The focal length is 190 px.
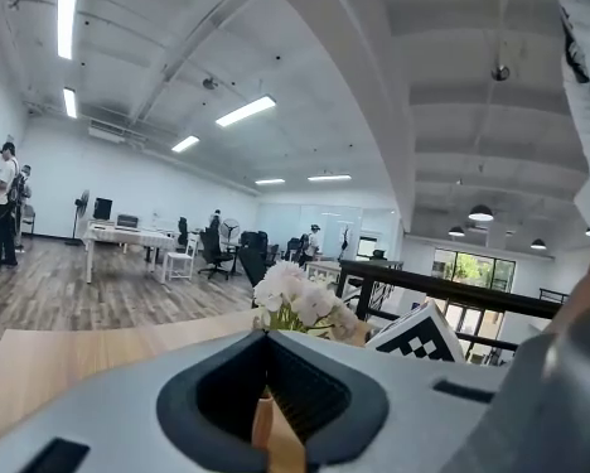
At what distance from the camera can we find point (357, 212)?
5045mm

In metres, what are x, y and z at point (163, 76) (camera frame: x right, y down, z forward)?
(-1.932, -2.565, 1.995)

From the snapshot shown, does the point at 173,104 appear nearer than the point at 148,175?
Yes

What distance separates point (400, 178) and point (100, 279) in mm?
4323

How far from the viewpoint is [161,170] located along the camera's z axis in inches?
159.09

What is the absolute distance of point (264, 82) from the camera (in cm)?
252.9

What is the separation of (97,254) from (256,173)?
452.8 centimetres

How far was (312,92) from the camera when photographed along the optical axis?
8.957 ft

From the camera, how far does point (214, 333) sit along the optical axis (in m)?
0.486

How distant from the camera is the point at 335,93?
8.864ft

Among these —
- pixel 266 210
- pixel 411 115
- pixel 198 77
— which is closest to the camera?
pixel 198 77

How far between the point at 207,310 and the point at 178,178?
4.070 meters

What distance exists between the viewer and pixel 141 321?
1.320 m

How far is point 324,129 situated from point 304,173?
66.29 inches

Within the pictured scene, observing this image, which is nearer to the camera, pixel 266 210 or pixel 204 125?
pixel 204 125

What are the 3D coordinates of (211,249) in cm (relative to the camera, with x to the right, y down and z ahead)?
(-155.5, 23.7, 330.6)

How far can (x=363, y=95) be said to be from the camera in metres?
1.073

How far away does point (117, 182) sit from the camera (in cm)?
321.2

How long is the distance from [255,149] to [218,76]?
8.383ft

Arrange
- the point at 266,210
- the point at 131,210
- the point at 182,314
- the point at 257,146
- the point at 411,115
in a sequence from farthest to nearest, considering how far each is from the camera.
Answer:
the point at 266,210, the point at 257,146, the point at 131,210, the point at 411,115, the point at 182,314

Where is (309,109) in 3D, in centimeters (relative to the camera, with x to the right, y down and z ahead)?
(33.1, -232.0, 314.5)

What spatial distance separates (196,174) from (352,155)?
427.9cm

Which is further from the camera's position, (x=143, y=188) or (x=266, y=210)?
(x=266, y=210)
